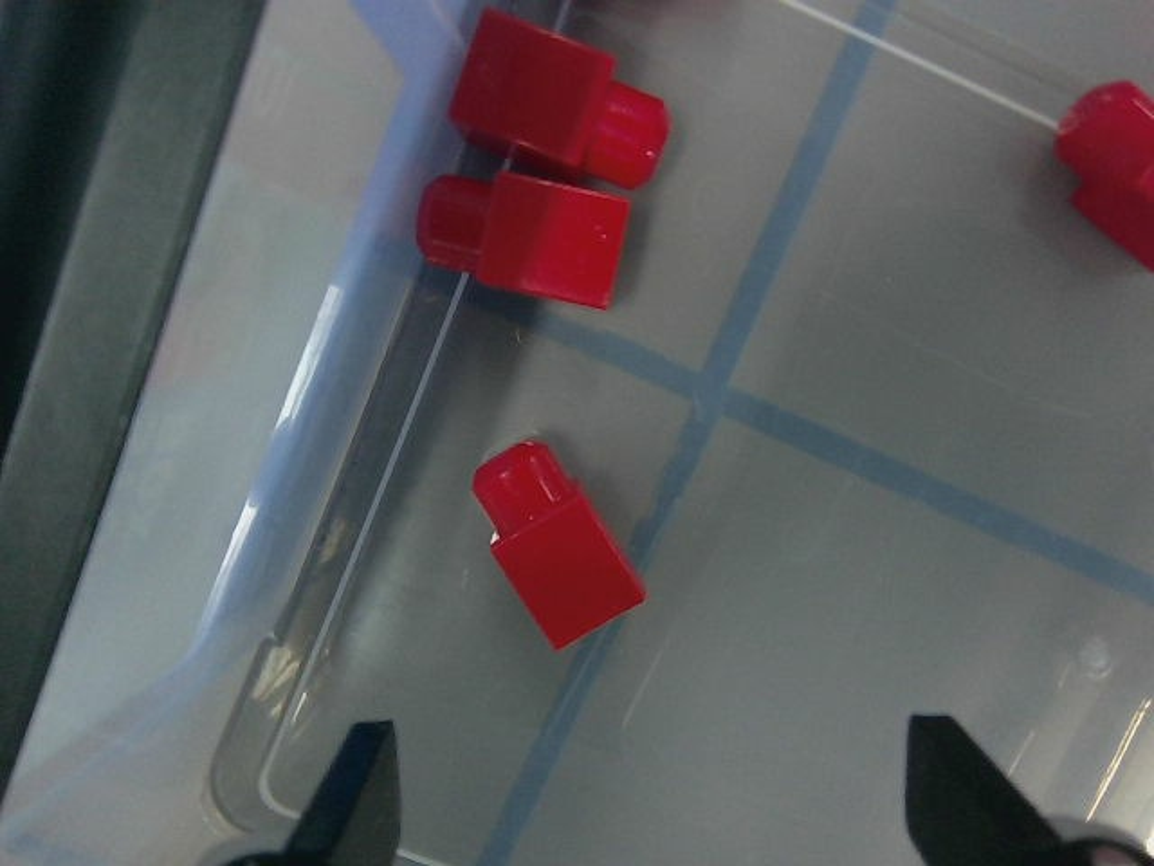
[request] what is distance of the red block seen at (554, 549) to the camera
[reply] It's roughly 23.8 centimeters from the lens.
[request] Does the red block seen at (554, 549) fit in 1 centimeter of space side to side? Return a boolean.
[reply] False
[request] What size is the red block seen at (554, 549) along its longest edge?
[reply] Best guess, 5.7 centimeters.
